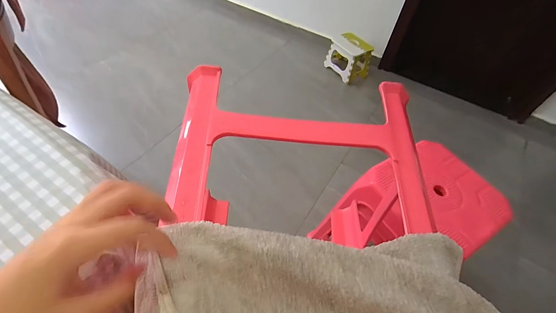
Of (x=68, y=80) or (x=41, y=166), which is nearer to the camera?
(x=41, y=166)

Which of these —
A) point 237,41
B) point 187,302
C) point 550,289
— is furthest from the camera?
point 237,41

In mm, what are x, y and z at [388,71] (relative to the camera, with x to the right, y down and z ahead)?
(679, -521, 1671)

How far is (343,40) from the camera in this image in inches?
62.13

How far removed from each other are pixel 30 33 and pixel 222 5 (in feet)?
4.41

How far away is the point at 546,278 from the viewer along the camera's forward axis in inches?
39.63

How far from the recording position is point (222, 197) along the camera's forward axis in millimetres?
1109

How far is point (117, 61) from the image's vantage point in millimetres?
1670

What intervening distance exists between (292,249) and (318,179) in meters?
1.03

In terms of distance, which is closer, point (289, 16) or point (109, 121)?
point (109, 121)

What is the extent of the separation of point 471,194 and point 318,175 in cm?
71.2

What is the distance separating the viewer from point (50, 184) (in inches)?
14.11

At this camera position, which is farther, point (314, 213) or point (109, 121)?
point (109, 121)

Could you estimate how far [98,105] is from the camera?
1.36 meters

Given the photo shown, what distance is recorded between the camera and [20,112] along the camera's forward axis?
43.6 cm

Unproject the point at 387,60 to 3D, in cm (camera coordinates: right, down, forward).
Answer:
(66.1, -58.3, 164.8)

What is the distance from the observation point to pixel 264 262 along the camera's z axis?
244 mm

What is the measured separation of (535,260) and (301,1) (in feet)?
6.26

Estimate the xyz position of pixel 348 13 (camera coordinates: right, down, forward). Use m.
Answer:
(0.443, -0.898, 1.717)

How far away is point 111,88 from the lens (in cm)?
147.8

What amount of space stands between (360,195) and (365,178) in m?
0.05

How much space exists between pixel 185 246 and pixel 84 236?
8.4 centimetres

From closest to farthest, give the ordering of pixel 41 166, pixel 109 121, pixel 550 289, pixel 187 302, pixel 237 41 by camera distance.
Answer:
pixel 187 302 → pixel 41 166 → pixel 550 289 → pixel 109 121 → pixel 237 41
